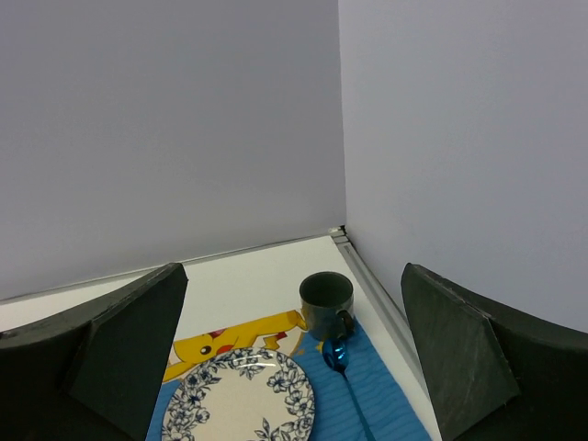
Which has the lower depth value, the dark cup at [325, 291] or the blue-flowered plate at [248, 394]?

The blue-flowered plate is the nearer one.

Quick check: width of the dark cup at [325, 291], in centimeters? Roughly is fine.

Maybe 8 cm.

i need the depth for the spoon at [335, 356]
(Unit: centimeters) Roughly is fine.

About 57 cm.

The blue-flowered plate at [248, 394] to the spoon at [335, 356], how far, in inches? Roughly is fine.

approx 6 in

